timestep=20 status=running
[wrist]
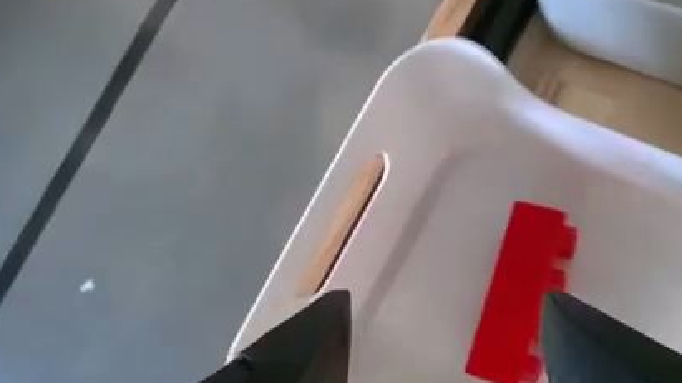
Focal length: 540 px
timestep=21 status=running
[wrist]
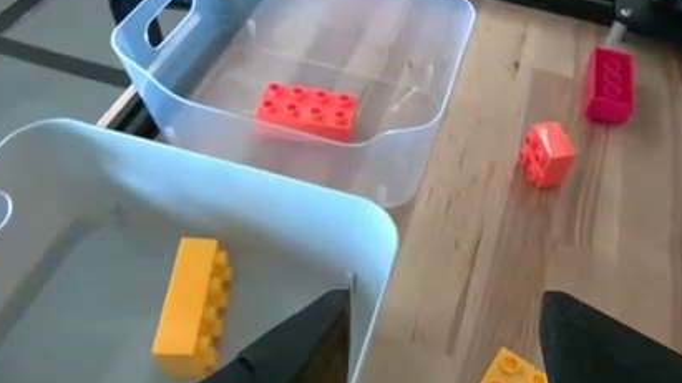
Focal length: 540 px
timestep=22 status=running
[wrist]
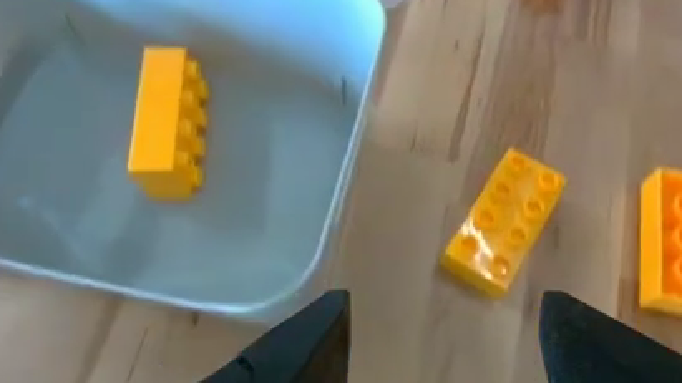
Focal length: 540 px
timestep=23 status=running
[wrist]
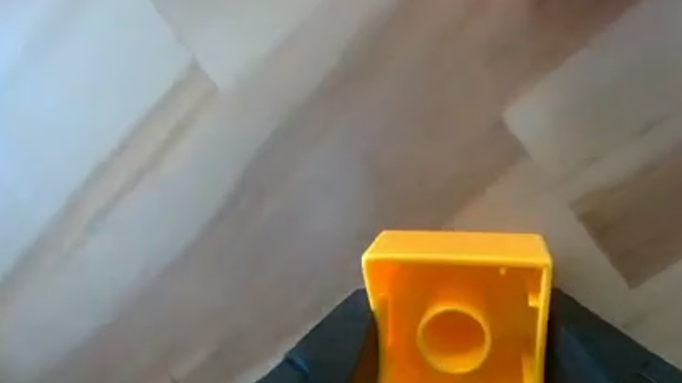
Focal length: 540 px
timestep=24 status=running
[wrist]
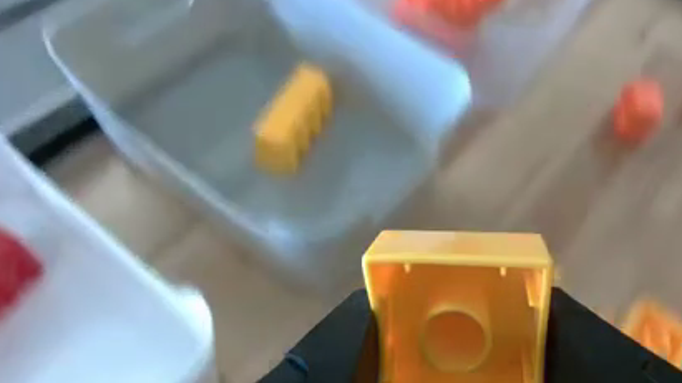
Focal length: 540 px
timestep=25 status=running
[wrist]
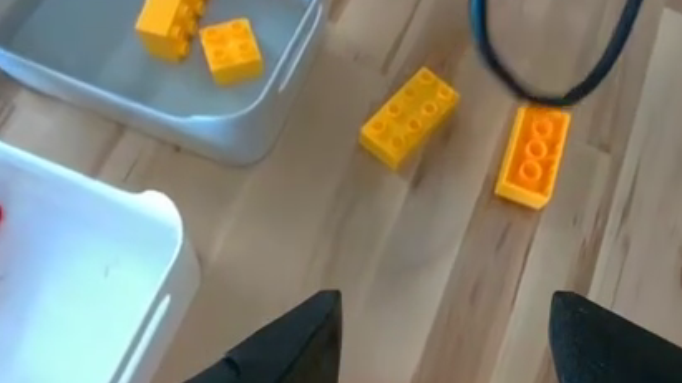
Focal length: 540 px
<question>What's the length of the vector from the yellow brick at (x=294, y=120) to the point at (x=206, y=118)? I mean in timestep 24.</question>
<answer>Around 71 mm.</answer>
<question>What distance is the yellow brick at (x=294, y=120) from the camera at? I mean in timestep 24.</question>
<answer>Around 328 mm.</answer>
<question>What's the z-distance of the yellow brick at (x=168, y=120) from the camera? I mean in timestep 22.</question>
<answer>Around 252 mm.</answer>
